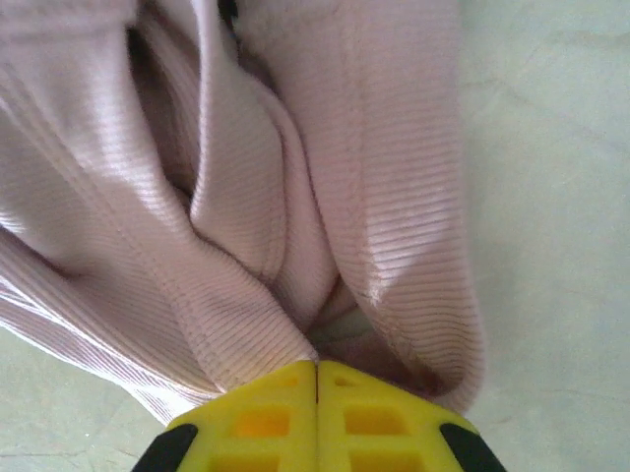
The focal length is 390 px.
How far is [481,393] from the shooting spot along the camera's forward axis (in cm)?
11.0

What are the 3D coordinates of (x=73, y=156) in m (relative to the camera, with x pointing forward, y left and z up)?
(0.090, 0.055, 0.019)

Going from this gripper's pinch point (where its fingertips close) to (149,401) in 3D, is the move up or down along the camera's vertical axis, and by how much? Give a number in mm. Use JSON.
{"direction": "down", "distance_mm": 22}

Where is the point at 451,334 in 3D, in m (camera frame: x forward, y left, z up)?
(0.095, -0.035, -0.024)

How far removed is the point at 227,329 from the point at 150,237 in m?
0.03

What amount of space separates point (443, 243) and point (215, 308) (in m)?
0.06

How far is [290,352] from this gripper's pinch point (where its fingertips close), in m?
0.01

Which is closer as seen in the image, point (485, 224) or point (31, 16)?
point (31, 16)

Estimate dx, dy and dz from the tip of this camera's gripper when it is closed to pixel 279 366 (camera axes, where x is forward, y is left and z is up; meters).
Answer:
(0.004, 0.009, 0.003)

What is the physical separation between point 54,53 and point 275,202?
5.9 cm

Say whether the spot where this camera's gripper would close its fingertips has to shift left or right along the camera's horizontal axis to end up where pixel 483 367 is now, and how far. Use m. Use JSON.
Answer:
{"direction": "right", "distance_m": 0.042}

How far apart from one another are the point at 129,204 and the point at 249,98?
3.8cm

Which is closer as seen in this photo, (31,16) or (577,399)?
(31,16)

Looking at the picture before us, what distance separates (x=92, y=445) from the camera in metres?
0.16

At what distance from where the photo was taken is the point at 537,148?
96 millimetres

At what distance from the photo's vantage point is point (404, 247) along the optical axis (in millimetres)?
90

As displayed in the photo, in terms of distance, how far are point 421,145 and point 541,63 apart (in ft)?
0.13

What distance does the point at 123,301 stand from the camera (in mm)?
98

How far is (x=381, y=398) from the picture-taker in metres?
0.07

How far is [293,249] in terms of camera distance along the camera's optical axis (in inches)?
4.09

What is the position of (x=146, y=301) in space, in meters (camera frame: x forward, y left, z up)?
(0.099, 0.042, -0.016)

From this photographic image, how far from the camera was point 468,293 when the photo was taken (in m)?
0.09

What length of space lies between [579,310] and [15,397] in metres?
0.21

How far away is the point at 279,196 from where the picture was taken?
3.91 inches
